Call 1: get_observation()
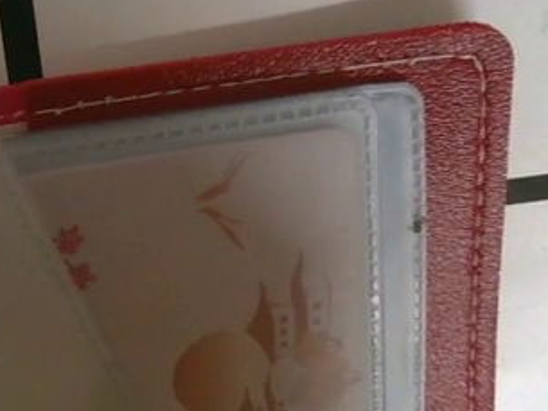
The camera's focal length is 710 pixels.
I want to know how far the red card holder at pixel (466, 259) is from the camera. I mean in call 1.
0.10 m
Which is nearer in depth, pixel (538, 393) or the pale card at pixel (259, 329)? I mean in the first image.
The pale card at pixel (259, 329)
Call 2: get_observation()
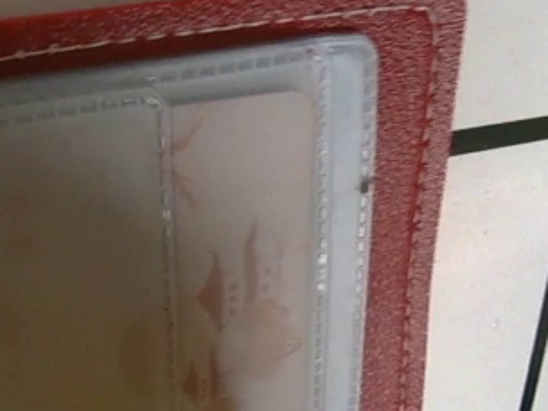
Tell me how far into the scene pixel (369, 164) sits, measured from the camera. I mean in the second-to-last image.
0.09 m
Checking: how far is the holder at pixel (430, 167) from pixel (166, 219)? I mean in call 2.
0.04 m
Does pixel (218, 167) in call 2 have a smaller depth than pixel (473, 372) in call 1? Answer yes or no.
Yes
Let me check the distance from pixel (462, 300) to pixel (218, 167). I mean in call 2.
0.06 m
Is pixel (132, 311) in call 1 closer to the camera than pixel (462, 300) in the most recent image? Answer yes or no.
Yes
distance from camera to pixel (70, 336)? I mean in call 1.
0.08 m
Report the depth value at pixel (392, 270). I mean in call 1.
0.09 m
